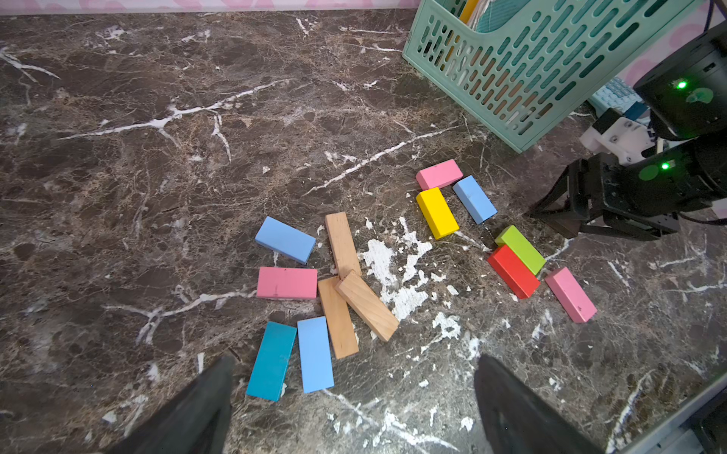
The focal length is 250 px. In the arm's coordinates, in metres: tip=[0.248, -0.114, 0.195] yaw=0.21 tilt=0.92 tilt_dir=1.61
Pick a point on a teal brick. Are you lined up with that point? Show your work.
Teal brick: at (272, 359)
Spot straight below the gripper: (317, 358)
Offset right in the image ≈ -0.043 m
Offset up in the image ≈ 0.000 m
Image right, in the arm's axes = (cos(yaw), sin(yaw)) = (cos(0.21), sin(0.21)) = (0.978, 0.208)
Image up, in the arm's axes = (-sin(yaw), cos(yaw)) = (-0.208, 0.978)
Move = offset right * image right + offset up * image up = -0.043 * (0.978, 0.208) + 0.000 * (-0.208, 0.978) = (-0.042, -0.009) m
Goal = tip + move = (0.248, -0.114) + (-0.042, -0.009) = (0.206, -0.123) m
Length of the move = sqrt((-0.042)^2 + (-0.009)^2) = 0.043 m
Lined up (within 0.02 m)? 0.043 >= 0.02, so no
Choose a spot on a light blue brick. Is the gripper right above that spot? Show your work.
Light blue brick: at (315, 353)
Spot straight below the gripper: (317, 358)
Offset right in the image ≈ -0.003 m
Offset up in the image ≈ 0.004 m
Image right, in the arm's axes = (cos(yaw), sin(yaw)) = (cos(0.21), sin(0.21)) = (0.978, 0.208)
Image up, in the arm's axes = (-sin(yaw), cos(yaw)) = (-0.208, 0.978)
Move = offset right * image right + offset up * image up = -0.003 * (0.978, 0.208) + 0.004 * (-0.208, 0.978) = (-0.004, 0.003) m
Goal = tip + move = (0.248, -0.114) + (-0.004, 0.003) = (0.244, -0.111) m
Length of the move = sqrt((-0.004)^2 + 0.003^2) = 0.005 m
Lined up (within 0.02 m)? 0.005 < 0.02, so yes
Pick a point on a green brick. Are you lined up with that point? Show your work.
Green brick: at (520, 249)
Spot straight below the gripper: (317, 358)
Offset right in the image ≈ 0.253 m
Offset up in the image ≈ 0.118 m
Image right, in the arm's axes = (cos(yaw), sin(yaw)) = (cos(0.21), sin(0.21)) = (0.978, 0.208)
Image up, in the arm's axes = (-sin(yaw), cos(yaw)) = (-0.208, 0.978)
Move = offset right * image right + offset up * image up = 0.253 * (0.978, 0.208) + 0.118 * (-0.208, 0.978) = (0.223, 0.168) m
Goal = tip + move = (0.248, -0.114) + (0.223, 0.168) = (0.471, 0.054) m
Length of the move = sqrt(0.223^2 + 0.168^2) = 0.279 m
Lined up (within 0.02 m)? 0.279 >= 0.02, so no
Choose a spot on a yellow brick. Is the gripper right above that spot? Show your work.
Yellow brick: at (436, 212)
Spot straight below the gripper: (317, 358)
Offset right in the image ≈ 0.141 m
Offset up in the image ≈ 0.158 m
Image right, in the arm's axes = (cos(yaw), sin(yaw)) = (cos(0.21), sin(0.21)) = (0.978, 0.208)
Image up, in the arm's axes = (-sin(yaw), cos(yaw)) = (-0.208, 0.978)
Move = offset right * image right + offset up * image up = 0.141 * (0.978, 0.208) + 0.158 * (-0.208, 0.978) = (0.105, 0.184) m
Goal = tip + move = (0.248, -0.114) + (0.105, 0.184) = (0.353, 0.070) m
Length of the move = sqrt(0.105^2 + 0.184^2) = 0.212 m
Lined up (within 0.02 m)? 0.212 >= 0.02, so no
